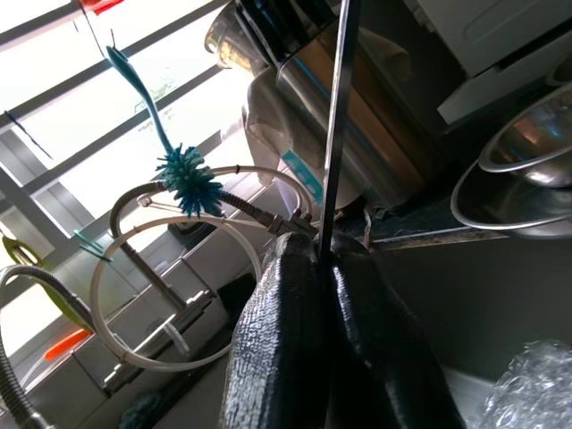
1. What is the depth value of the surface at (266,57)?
About 46.7cm
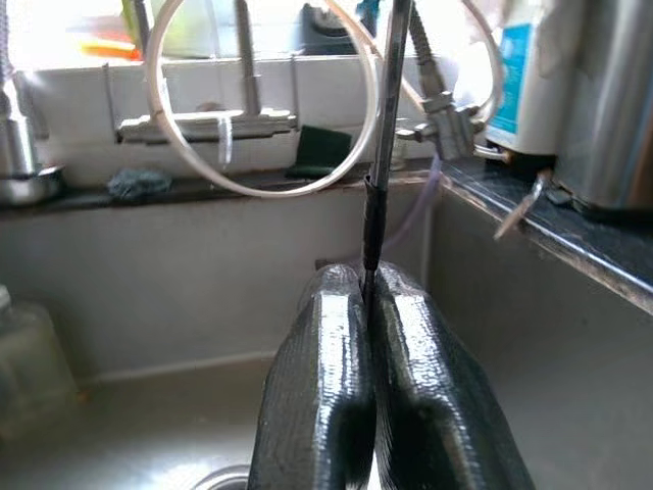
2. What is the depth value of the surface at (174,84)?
About 43.9cm
